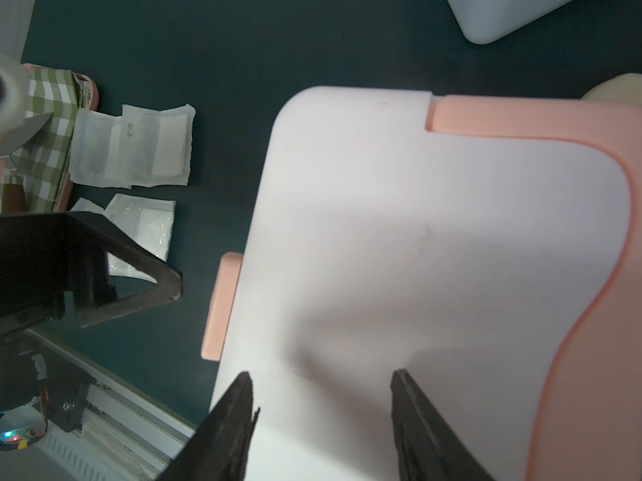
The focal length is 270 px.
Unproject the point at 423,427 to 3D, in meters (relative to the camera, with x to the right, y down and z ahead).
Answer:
(0.026, 0.044, 0.070)

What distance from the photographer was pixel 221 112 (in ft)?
1.089

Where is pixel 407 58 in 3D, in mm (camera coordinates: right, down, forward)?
(87, -170, 269)

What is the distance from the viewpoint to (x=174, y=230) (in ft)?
1.109

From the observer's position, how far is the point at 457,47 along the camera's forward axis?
25.7 cm

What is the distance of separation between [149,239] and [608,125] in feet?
1.338

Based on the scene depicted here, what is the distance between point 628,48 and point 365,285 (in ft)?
0.977

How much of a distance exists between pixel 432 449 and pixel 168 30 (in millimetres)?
509

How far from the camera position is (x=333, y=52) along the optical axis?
29.4 centimetres

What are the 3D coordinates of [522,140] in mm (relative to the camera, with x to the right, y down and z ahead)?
(73, -34, 99)

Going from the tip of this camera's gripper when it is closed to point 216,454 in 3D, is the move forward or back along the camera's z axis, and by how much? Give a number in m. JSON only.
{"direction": "back", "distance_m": 0.027}

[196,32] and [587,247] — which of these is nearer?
[587,247]

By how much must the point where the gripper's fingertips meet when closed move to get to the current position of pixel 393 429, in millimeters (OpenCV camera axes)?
(27, 13, 0)

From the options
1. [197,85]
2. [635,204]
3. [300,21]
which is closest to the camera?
[635,204]

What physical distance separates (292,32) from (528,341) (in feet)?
1.166

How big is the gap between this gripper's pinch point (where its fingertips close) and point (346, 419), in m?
0.021

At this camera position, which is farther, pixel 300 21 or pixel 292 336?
pixel 300 21

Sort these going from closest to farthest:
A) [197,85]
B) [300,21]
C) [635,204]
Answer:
1. [635,204]
2. [300,21]
3. [197,85]

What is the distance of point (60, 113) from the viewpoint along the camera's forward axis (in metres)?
0.411

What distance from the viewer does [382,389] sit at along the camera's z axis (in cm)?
10.3

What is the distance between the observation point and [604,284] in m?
0.088

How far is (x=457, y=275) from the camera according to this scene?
10.1cm

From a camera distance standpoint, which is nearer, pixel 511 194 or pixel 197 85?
pixel 511 194

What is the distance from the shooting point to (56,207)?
1.300 feet

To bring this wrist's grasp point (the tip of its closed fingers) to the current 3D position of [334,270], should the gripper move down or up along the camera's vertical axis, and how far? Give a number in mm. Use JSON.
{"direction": "up", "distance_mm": 37}

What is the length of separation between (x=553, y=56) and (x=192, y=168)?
382mm

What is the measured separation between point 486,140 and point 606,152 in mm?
35
